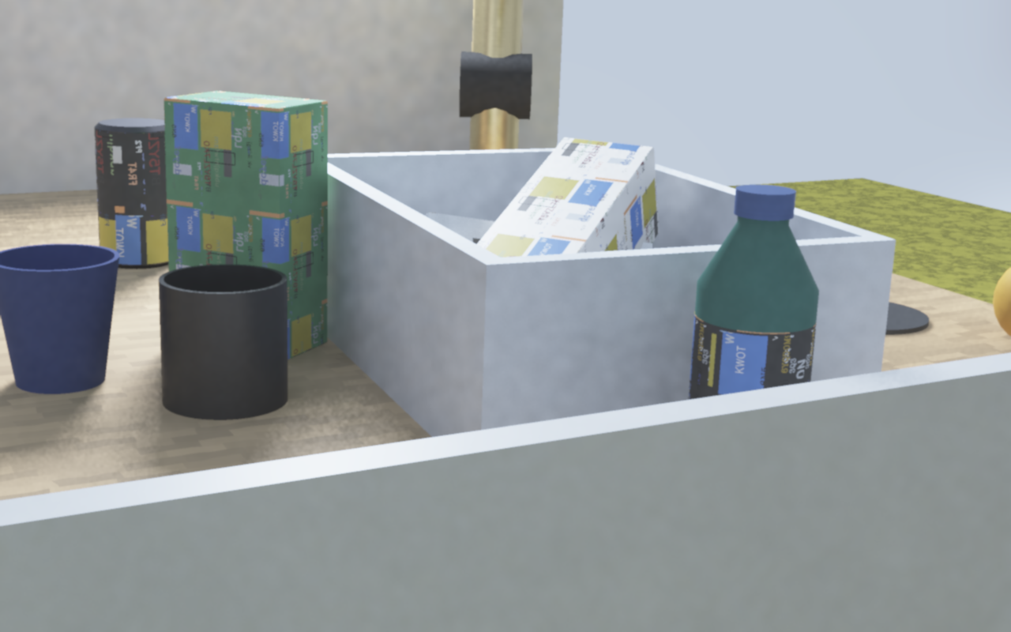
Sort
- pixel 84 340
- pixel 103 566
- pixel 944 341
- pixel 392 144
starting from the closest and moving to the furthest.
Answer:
pixel 103 566
pixel 84 340
pixel 944 341
pixel 392 144

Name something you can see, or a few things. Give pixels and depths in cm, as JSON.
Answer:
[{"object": "box", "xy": [253, 194], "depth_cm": 91.9}, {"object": "can", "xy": [132, 190], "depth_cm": 116.6}]

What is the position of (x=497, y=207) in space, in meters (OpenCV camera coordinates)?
(-0.006, -0.087, 1.112)

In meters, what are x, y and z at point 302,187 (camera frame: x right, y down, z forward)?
(-0.137, -0.087, 0.934)

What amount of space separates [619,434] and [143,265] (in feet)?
2.492

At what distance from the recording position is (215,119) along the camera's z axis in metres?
0.918

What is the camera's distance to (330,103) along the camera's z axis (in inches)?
65.06

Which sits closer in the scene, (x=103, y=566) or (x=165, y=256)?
(x=103, y=566)

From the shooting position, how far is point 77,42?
1.500 m

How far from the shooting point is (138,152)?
3.804 ft

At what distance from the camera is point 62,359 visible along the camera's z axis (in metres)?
0.854

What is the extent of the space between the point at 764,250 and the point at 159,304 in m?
0.366

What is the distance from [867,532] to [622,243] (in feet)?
1.258

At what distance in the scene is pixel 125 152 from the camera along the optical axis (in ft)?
3.798

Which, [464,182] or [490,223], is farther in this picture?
[464,182]

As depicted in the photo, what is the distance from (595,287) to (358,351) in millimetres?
246

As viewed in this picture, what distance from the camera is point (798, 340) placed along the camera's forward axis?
69.4 cm

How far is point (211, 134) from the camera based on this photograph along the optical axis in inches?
36.32
